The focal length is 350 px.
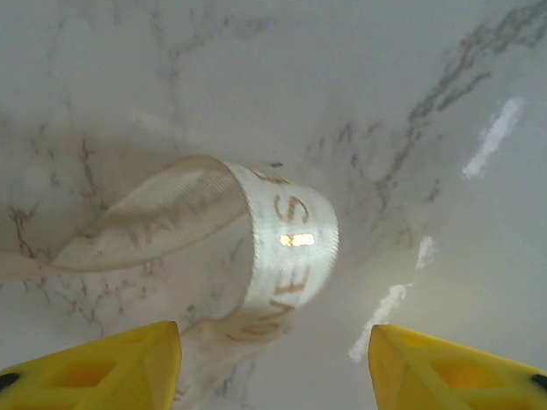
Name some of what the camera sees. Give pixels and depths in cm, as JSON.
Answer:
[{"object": "ribbon", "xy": [292, 239], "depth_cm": 7.6}]

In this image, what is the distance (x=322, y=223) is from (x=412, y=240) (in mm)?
29

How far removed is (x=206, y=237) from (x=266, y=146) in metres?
0.033

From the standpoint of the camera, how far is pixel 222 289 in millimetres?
109

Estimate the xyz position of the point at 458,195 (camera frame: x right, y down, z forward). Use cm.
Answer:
(4.8, -0.2, 9.0)

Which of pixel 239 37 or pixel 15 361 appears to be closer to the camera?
pixel 239 37

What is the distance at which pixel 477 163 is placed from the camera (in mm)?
86

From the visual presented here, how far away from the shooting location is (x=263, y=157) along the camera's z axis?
91 millimetres

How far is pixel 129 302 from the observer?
11.5 centimetres

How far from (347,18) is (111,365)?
0.295ft

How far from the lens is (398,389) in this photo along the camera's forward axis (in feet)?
0.241

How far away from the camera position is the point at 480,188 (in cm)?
8.9

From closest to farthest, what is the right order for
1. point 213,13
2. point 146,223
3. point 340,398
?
point 213,13 < point 146,223 < point 340,398

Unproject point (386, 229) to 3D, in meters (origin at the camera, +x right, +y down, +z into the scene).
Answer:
(0.031, 0.007, 0.096)

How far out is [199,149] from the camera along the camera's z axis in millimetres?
92

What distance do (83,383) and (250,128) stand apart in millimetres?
69

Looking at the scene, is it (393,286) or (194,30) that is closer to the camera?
(194,30)

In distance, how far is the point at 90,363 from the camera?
0.071 meters
